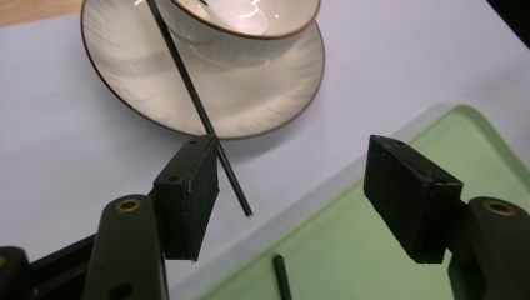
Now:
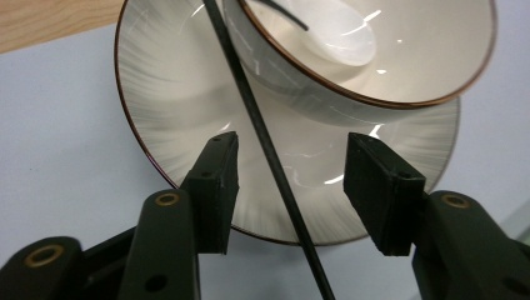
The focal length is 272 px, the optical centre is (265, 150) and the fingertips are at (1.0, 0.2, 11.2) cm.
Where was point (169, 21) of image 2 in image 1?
[120, 8]
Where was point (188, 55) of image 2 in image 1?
[134, 32]
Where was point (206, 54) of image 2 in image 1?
[148, 31]
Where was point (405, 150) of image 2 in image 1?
[296, 82]
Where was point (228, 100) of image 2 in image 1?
[164, 61]
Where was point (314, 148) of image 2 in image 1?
[229, 91]
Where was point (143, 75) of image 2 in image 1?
[102, 40]
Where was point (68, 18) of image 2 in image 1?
[43, 11]
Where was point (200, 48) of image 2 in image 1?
[143, 27]
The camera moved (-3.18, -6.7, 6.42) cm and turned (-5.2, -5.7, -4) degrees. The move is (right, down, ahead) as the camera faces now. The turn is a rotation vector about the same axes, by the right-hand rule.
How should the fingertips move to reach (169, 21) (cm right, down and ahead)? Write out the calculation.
Same point in image 1: (120, 8)
Lens distortion: small
Without the rotation = (120, 8) rotated by (5.2, 5.7, 4) degrees = (157, -27)
Disparity in y = -27 − 21 = -48 px
Pixels from centre = -27 − 150 = -177 px
Depth = (focal length × move down − pixels from centre × move ahead) / disparity = (272 × (-6.7) − (-177) × 6.42) / (-48) = (-1822.4 − (-1136.34)) / (-48) = -686.06 / (-48) = 14.3 cm
Right of the camera = (x − centre x) × depth / focal length = (169 − 265) × 14.3 / 272 = -5.0 cm
Down from the camera = (y − centre y) × depth / focal length = (21 − 150) × 14.3 / 272 = -6.8 cm
Offset = (right, down, depth) − fingertips = (-5.0, -6.8, 14.3) − (1.0, 0.2, 11.2) = (-6.0, -7.0, 3.1) cm
Would the fingertips close on that exact spot? no
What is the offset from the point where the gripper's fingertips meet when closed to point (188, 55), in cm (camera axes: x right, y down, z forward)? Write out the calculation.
Same point in image 1: (134, 32)
Lens distortion: small
Without the rotation = (134, 32) rotated by (5.2, 5.7, 4) degrees = (170, -1)
Disparity in y = -1 − 55 = -56 px
Pixels from centre = -1 − 150 = -151 px
Depth = (focal length × move down − pixels from centre × move ahead) / disparity = (272 × (-6.7) − (-151) × 6.42) / (-56) = (-1822.4 − (-969.42)) / (-56) = -852.98 / (-56) = 15.2 cm
Right of the camera = (x − centre x) × depth / focal length = (188 − 265) × 15.2 / 272 = -4.3 cm
Down from the camera = (y − centre y) × depth / focal length = (55 − 150) × 15.2 / 272 = -5.3 cm
Offset = (right, down, depth) − fingertips = (-4.3, -5.3, 15.2) − (1.0, 0.2, 11.2) = (-5.3, -5.5, 4.0) cm
Would the fingertips close on that exact spot? no
